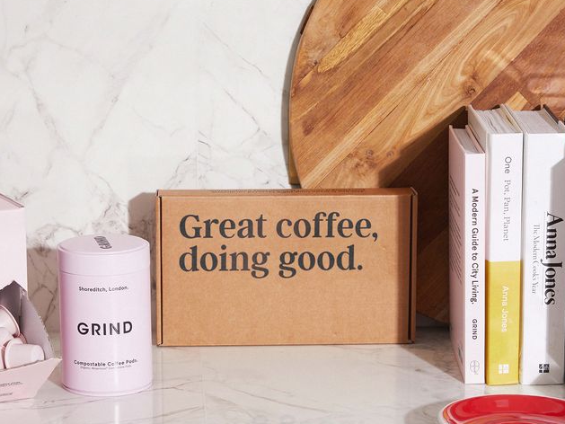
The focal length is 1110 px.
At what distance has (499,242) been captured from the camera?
3.73 ft

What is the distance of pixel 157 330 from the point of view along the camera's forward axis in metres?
1.27

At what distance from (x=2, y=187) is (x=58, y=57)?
0.17 metres

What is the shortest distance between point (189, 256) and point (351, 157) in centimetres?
22

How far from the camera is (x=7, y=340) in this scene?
1103 millimetres

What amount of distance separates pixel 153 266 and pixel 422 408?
1.32 ft

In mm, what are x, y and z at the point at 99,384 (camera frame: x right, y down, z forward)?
(-186, 175, 1127)

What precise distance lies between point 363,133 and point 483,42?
17cm

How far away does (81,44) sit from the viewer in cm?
128

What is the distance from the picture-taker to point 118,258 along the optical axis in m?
1.10

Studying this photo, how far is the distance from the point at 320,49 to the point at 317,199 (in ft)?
0.57

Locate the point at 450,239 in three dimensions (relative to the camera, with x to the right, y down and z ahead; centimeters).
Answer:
(19, 3, 128)

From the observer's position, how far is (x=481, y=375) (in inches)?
46.1

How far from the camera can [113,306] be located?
3.64 ft

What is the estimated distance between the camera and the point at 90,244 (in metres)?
1.14

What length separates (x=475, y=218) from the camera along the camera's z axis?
1139 millimetres

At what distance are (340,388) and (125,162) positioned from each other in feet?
1.24

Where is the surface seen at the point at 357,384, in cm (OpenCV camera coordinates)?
(8, 18, 116)
